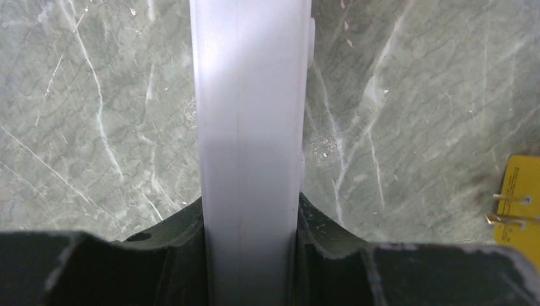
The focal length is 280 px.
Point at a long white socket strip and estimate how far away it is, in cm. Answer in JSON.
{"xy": [252, 34], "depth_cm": 7.1}
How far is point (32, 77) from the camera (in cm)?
16.2
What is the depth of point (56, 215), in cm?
19.9
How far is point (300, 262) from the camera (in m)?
0.082
